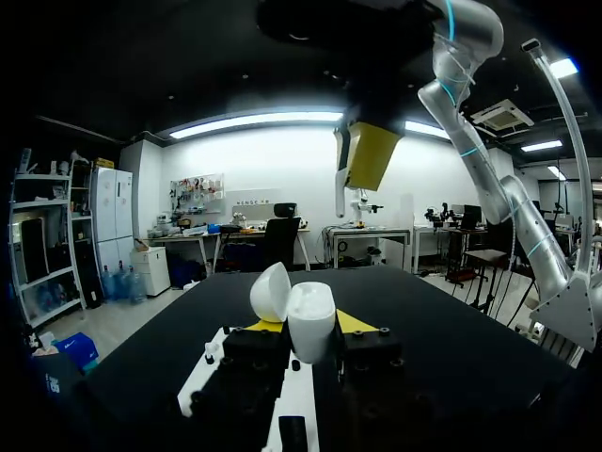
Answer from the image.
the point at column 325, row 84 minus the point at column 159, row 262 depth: 0.33 meters.
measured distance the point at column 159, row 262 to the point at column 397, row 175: 3.94 meters.
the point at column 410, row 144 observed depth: 3.09 meters.
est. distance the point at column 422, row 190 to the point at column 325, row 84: 2.45 meters.
